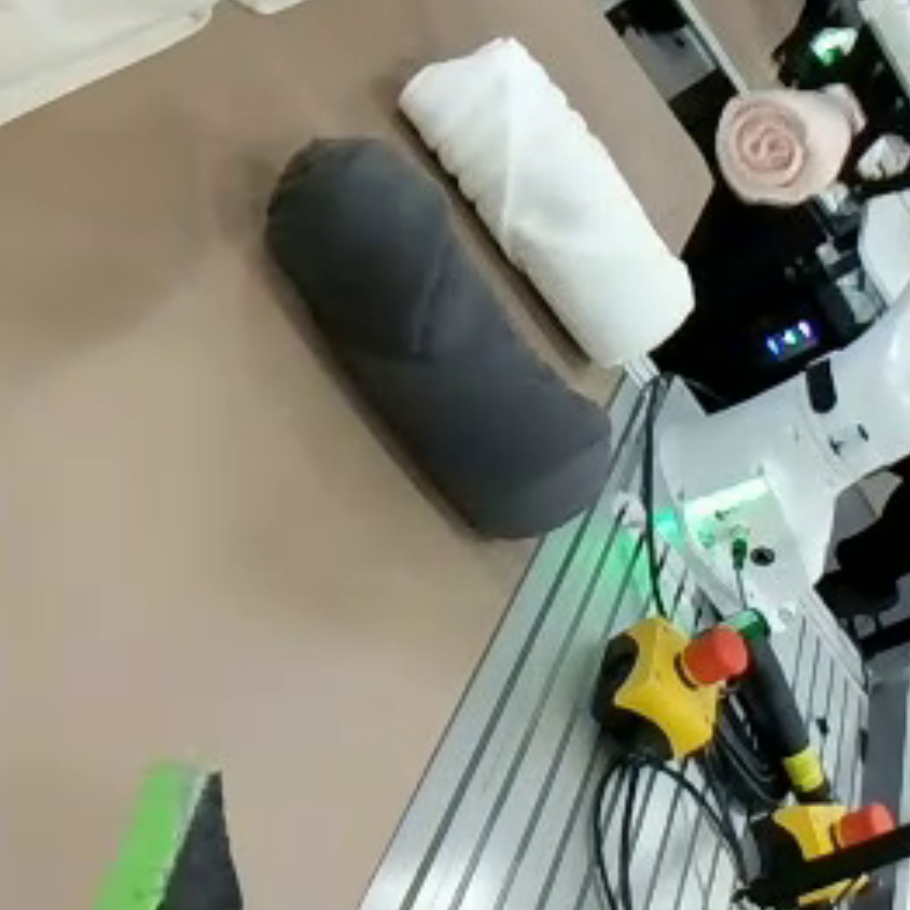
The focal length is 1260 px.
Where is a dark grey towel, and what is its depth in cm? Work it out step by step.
Pixel: (512, 449)
Edges: (301, 155), (567, 520)
Apparent span = sqrt((567 - 301)**2 + (520 - 155)**2) = 452 px
Real span ~ 20.8 cm
Distance = focal length * real span / apparent span = 1260 * 20.8 / 452 = 58.0 cm
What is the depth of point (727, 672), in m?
0.878
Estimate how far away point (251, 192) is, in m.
0.584
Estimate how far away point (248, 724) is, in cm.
43.8
